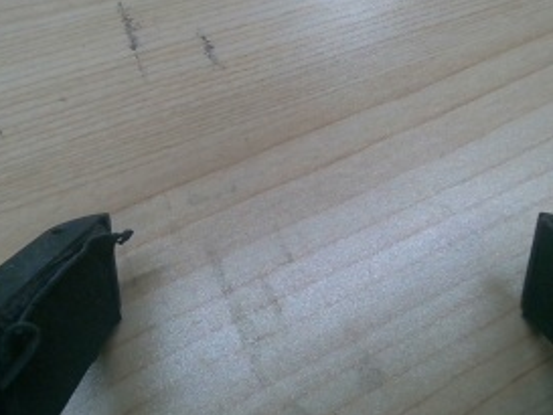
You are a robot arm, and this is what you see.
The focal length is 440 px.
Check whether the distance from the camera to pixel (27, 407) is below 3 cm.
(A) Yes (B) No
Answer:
(B) No
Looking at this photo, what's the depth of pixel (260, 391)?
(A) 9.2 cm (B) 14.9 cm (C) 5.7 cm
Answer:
(A) 9.2 cm
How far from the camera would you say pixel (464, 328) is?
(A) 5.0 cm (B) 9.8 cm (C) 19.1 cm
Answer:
(B) 9.8 cm
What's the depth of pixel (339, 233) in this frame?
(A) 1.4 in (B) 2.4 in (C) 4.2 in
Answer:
(C) 4.2 in
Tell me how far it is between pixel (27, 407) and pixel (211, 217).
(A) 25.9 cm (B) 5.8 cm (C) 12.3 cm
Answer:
(B) 5.8 cm
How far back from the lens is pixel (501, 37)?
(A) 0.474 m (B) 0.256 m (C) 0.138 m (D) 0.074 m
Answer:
(C) 0.138 m
